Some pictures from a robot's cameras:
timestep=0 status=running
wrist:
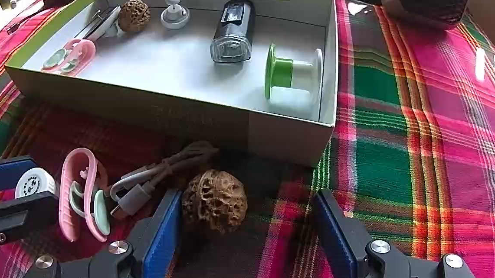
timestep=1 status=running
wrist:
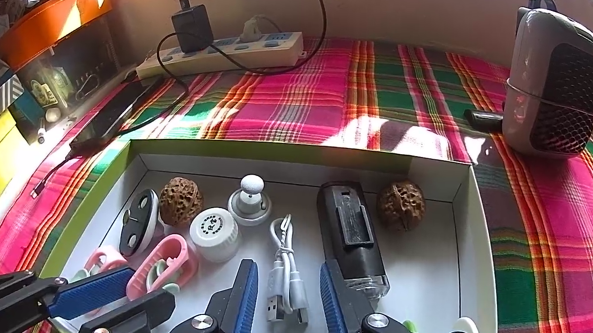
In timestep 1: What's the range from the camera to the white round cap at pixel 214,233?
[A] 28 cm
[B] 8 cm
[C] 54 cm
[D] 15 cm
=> D
